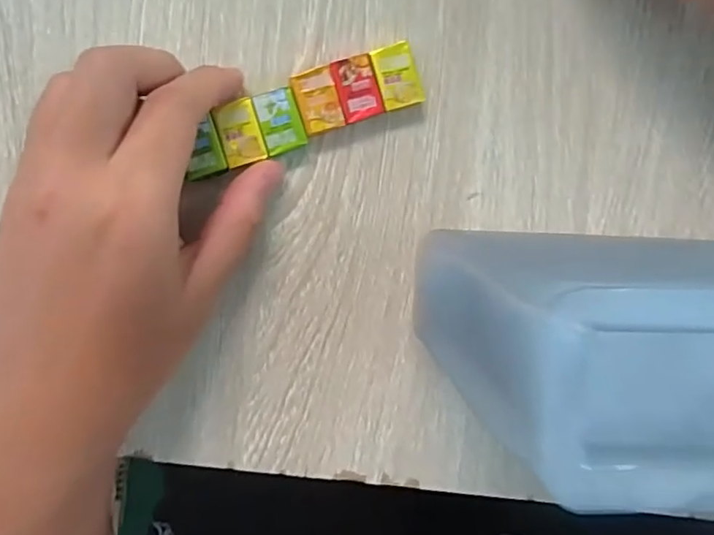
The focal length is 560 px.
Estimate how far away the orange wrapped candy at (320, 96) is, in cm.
23.1
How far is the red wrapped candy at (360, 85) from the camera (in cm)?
23.2
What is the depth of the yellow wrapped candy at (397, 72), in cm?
23.2
